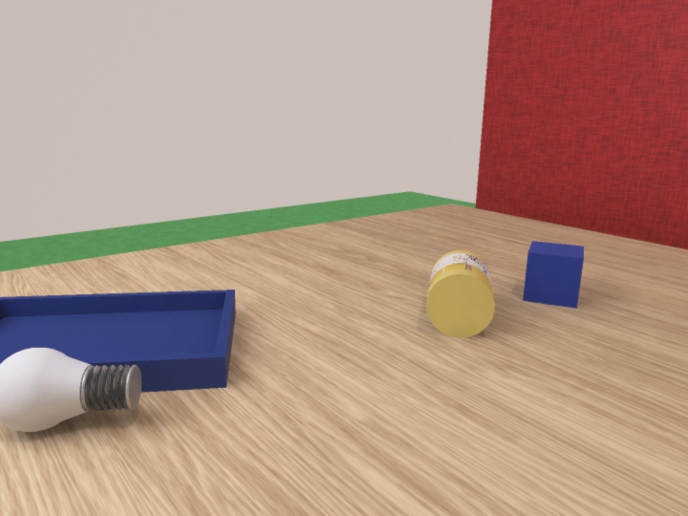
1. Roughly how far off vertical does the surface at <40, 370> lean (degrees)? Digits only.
50
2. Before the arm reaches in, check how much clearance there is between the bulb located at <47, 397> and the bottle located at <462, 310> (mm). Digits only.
222
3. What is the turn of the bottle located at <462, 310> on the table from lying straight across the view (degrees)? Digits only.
78
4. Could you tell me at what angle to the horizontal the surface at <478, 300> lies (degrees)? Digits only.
90
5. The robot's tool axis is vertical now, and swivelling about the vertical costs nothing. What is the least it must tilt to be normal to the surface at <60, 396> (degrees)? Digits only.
77
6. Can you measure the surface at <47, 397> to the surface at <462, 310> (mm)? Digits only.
293
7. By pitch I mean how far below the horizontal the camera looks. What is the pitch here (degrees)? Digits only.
16
